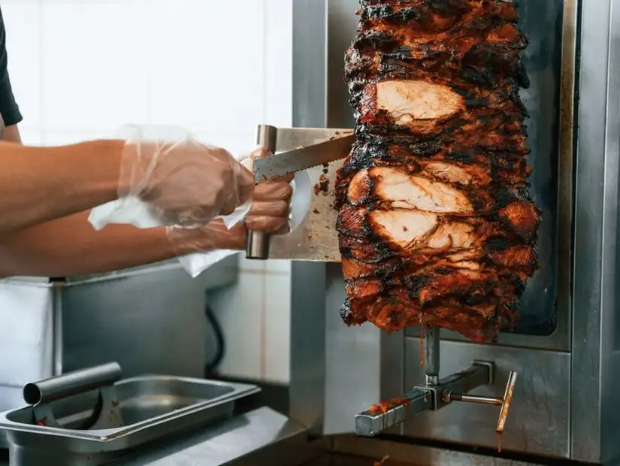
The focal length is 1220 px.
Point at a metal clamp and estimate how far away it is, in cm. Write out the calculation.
Pixel: (437, 393)
Endpoints: (355, 417), (515, 372)
Size in pixels = √((515 - 355)² + (417 - 372)²) = 166 px
True size ≈ 16.3 cm
Depth = focal length · true size / size in pixels = 1220 · 16.3 / 166 = 119.8 cm
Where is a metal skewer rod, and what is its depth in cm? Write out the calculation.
Pixel: (431, 355)
Endpoints: (430, 327), (431, 384)
Size in pixels = √((431 - 430)² + (384 - 327)²) = 57 px
True size ≈ 5.7 cm
Depth = focal length · true size / size in pixels = 1220 · 5.7 / 57 = 122.0 cm
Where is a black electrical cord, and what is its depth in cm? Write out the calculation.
Pixel: (217, 341)
Endpoints: (208, 304), (214, 373)
Size in pixels = √((214 - 208)² + (373 - 304)²) = 69 px
True size ≈ 9.9 cm
Depth = focal length · true size / size in pixels = 1220 · 9.9 / 69 = 175.0 cm
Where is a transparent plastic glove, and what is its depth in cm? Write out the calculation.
Pixel: (182, 178)
Endpoints: (124, 154), (249, 204)
Size in pixels = √((249 - 124)² + (204 - 154)²) = 135 px
True size ≈ 12.6 cm
Depth = focal length · true size / size in pixels = 1220 · 12.6 / 135 = 113.9 cm
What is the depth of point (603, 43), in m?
1.253
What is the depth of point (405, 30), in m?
1.154
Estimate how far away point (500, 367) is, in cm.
133.5
